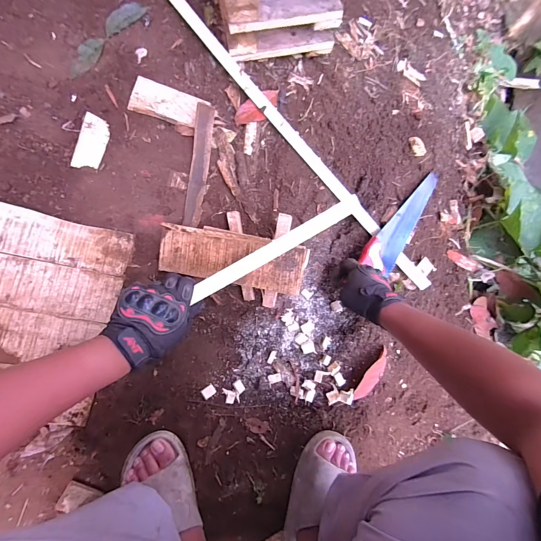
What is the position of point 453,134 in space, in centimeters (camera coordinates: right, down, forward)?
(54.9, -40.9, 91.2)

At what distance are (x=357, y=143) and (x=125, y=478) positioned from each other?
831 mm

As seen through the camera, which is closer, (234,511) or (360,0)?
(234,511)

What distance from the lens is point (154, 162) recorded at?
63.4 cm

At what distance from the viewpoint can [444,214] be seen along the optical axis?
80.3 cm

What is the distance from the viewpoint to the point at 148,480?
0.523 metres

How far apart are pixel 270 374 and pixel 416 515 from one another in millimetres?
391

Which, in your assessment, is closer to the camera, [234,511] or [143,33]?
[234,511]

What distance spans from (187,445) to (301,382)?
0.250 metres

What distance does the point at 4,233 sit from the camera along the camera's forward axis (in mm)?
530

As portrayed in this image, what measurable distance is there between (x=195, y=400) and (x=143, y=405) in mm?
96

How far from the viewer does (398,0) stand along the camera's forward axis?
865 millimetres

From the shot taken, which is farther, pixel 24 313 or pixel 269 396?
pixel 269 396

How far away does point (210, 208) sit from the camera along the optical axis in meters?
0.636

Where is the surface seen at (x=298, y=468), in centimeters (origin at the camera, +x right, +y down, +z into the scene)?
(5.6, 39.3, 60.2)

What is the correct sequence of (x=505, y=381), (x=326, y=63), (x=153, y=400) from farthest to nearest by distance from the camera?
(x=326, y=63) → (x=153, y=400) → (x=505, y=381)

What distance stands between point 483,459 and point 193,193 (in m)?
0.600

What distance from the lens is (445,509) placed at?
9.64 inches

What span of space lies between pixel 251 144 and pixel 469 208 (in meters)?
0.630

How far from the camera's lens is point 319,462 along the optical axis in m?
0.580

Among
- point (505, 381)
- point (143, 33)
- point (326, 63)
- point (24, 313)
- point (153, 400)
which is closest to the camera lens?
point (505, 381)

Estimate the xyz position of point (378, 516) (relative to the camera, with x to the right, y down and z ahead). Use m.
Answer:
(0.101, 0.229, 0.283)

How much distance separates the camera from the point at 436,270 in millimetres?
772
